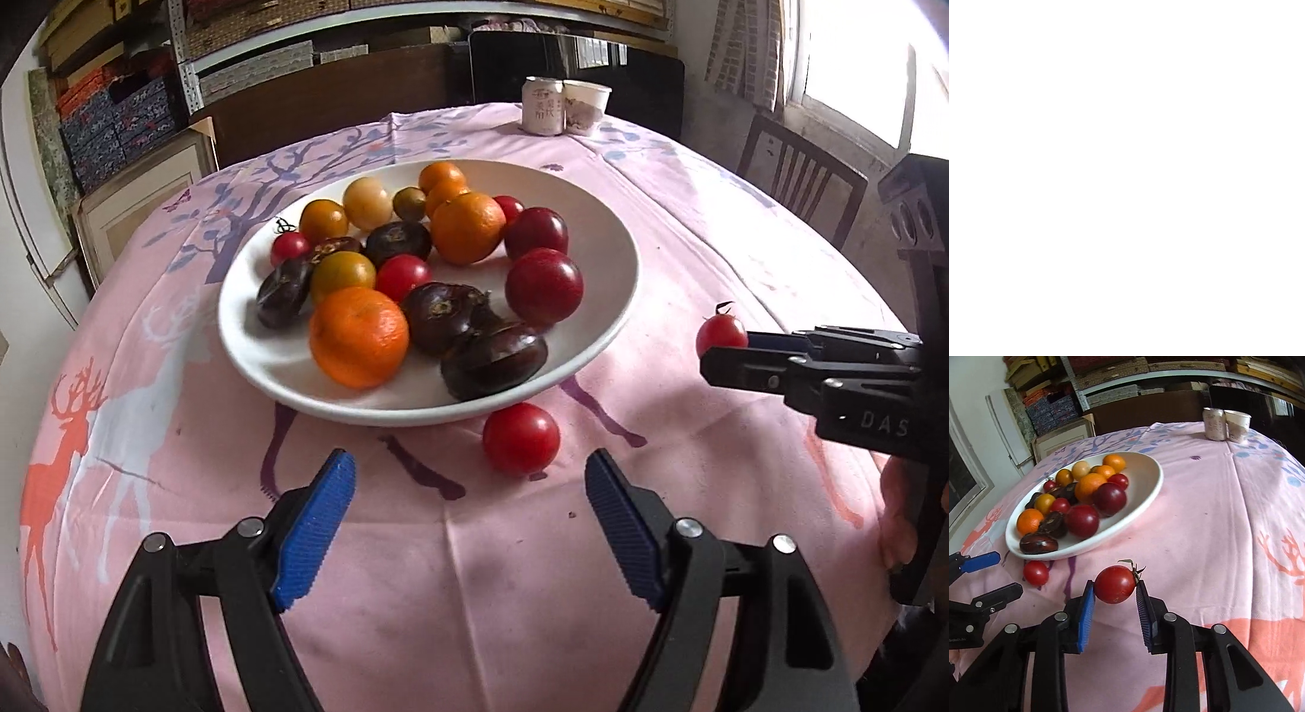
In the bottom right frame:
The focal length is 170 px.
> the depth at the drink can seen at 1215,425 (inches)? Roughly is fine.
It's 13 in away.
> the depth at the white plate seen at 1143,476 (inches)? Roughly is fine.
It's 10 in away.
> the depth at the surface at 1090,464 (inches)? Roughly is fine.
It's 13 in away.
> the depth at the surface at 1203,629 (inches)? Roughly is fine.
It's 3 in away.
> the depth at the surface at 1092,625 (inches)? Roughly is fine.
It's 5 in away.
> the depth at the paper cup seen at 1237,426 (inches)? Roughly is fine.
It's 11 in away.
